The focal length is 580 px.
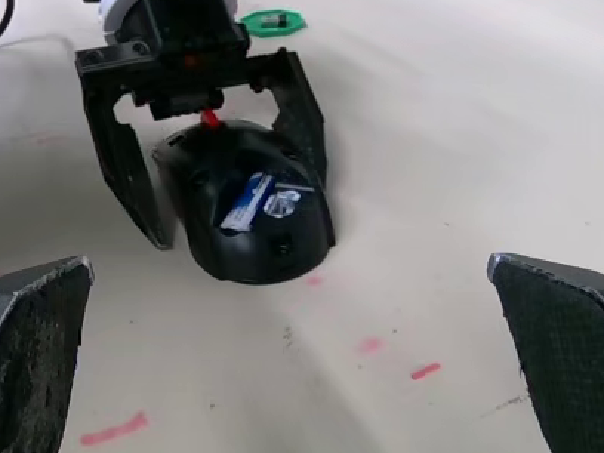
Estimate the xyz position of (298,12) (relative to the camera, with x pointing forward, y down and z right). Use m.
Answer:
(0.476, -0.174, -0.004)

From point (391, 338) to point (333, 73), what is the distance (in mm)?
222

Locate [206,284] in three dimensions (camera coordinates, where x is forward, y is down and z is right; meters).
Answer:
(0.226, 0.023, -0.038)

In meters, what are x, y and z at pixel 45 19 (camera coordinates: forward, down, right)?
(0.475, -0.177, -0.219)

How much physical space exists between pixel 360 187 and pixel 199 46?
9.7 cm

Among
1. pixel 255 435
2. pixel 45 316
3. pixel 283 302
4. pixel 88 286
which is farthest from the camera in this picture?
pixel 283 302

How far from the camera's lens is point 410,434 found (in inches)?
6.91

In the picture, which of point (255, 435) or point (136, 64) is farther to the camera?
point (136, 64)

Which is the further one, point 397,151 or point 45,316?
point 397,151

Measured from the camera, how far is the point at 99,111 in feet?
0.782

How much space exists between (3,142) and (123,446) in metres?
0.215

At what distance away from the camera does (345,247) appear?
0.243 meters

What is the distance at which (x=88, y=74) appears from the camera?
0.757 feet

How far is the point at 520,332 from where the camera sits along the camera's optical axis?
3.95 inches

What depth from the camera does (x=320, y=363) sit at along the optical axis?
7.71 inches

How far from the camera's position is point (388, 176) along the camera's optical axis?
0.283m

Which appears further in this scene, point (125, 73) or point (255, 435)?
point (125, 73)

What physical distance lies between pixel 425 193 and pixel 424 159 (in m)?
0.029

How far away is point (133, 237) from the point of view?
24.7 cm

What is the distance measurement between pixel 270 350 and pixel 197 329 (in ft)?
0.092

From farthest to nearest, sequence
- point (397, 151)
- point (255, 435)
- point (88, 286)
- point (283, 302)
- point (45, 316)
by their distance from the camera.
point (397, 151), point (283, 302), point (255, 435), point (88, 286), point (45, 316)

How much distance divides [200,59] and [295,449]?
169 mm

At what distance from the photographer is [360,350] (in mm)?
200
